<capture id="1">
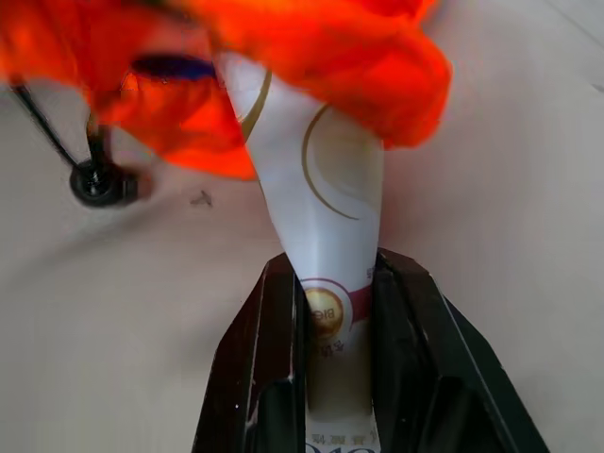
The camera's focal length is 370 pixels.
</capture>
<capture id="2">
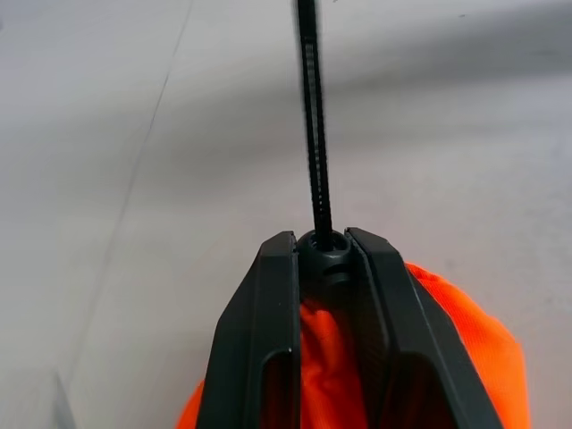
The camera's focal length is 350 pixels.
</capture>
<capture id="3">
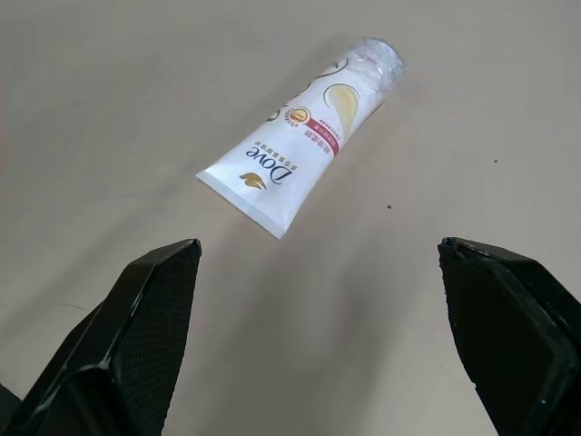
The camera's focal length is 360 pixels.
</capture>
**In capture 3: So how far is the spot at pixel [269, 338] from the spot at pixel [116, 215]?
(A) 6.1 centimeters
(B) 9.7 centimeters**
(B)

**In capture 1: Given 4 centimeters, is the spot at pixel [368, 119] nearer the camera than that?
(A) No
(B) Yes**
(A)

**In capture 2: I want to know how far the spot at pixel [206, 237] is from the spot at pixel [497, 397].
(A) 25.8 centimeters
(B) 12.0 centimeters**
(B)

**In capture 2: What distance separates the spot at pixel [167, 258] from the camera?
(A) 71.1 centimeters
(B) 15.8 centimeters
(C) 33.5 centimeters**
(B)

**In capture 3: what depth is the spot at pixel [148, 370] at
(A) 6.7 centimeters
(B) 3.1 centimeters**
(A)

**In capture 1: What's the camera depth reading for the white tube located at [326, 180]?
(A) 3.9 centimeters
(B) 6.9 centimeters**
(B)

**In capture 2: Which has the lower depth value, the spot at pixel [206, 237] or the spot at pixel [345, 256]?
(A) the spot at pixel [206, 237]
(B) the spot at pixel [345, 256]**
(B)

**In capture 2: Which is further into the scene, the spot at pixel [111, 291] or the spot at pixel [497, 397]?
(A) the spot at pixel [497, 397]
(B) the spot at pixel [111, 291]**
(B)

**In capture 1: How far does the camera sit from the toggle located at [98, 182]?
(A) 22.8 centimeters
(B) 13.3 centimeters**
(B)

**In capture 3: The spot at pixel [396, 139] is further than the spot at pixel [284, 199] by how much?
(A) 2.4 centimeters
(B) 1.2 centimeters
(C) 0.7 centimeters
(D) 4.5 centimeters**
(D)

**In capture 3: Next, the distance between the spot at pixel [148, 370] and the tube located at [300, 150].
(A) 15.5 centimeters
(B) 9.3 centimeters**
(A)

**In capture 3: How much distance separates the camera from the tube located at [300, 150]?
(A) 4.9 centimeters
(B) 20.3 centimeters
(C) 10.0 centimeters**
(B)

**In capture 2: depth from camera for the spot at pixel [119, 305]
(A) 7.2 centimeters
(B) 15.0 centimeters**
(B)

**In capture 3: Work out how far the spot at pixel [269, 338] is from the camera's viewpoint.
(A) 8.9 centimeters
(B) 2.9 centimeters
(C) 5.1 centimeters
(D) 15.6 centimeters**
(D)

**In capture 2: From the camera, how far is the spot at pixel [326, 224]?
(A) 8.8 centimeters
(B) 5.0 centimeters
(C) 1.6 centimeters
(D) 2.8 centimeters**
(A)

